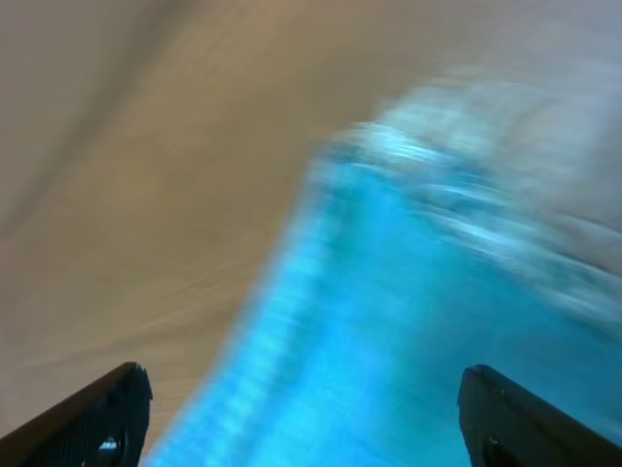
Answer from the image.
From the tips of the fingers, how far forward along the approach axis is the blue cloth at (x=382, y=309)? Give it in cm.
Approximately 6.4 centimetres

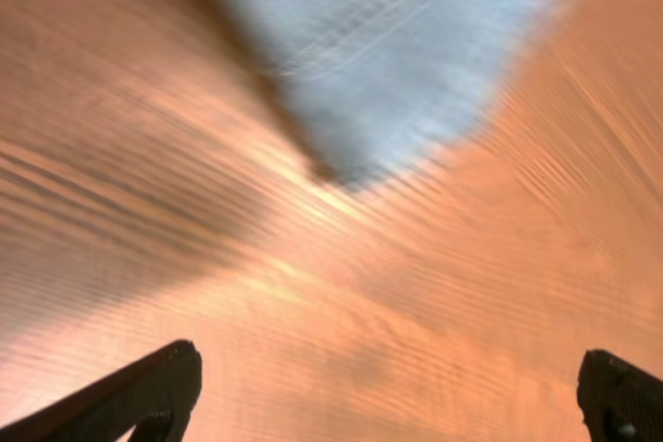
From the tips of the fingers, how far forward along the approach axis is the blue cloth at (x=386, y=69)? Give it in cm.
Approximately 15.7 centimetres

